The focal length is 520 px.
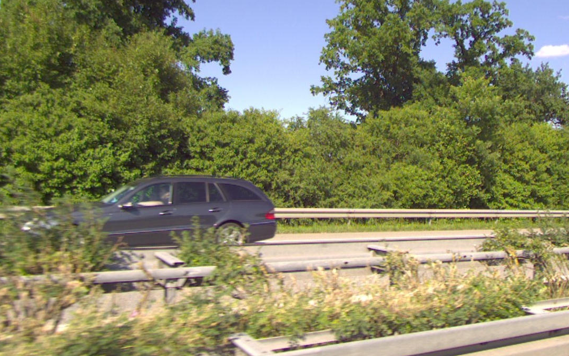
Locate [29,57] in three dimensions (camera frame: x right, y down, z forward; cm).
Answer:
(-826, -375, 1736)

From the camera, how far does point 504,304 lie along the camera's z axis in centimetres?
327

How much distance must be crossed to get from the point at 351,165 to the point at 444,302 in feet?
62.9

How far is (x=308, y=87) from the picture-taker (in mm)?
55421

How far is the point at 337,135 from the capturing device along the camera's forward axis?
22.0m

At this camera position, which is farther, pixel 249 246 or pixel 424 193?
pixel 424 193

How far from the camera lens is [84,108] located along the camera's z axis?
16.4 metres

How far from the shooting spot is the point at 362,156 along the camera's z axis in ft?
78.5

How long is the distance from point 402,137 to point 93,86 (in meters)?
14.2

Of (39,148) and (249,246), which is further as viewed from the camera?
(39,148)

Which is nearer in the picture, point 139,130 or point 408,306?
point 408,306

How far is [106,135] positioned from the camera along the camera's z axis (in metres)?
16.3

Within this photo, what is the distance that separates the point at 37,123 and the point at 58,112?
726 millimetres

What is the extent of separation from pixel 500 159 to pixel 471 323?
25.3 meters

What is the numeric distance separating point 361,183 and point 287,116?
5197 millimetres

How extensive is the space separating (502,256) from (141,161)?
13.9 meters

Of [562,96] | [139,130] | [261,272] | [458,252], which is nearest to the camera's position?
[261,272]

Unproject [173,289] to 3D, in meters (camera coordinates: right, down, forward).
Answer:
(-0.67, 0.65, 3.13)

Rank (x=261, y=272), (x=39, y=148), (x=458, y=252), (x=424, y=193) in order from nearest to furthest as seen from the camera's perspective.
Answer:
(x=261, y=272)
(x=458, y=252)
(x=39, y=148)
(x=424, y=193)

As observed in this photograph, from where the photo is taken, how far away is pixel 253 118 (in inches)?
813

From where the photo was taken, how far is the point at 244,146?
1875 cm

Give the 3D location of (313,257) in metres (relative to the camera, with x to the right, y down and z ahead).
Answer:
(0.26, 0.66, 4.47)

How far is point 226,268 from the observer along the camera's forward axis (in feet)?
12.0
